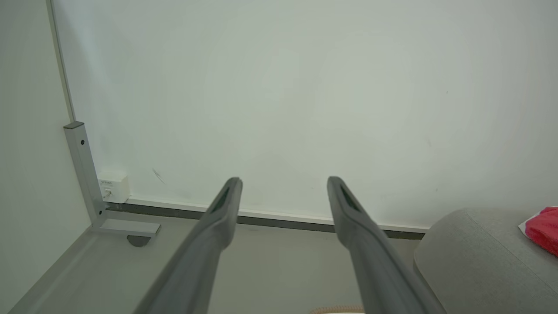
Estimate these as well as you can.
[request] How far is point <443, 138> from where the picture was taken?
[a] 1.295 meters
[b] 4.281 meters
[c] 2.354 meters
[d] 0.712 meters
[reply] d
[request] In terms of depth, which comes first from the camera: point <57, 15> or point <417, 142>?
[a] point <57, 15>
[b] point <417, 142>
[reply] a
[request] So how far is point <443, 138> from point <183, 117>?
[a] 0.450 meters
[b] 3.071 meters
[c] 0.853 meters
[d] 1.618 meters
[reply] c
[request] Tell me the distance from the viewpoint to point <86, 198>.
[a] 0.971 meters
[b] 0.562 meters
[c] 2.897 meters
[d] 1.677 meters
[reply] b
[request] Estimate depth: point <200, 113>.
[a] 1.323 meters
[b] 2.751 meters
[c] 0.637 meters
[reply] c
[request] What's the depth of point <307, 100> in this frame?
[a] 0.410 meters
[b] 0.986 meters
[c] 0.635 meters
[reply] c
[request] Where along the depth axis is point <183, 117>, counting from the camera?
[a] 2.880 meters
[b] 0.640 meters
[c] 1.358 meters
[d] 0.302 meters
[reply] b
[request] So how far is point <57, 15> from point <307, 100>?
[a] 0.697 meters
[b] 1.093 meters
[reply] a
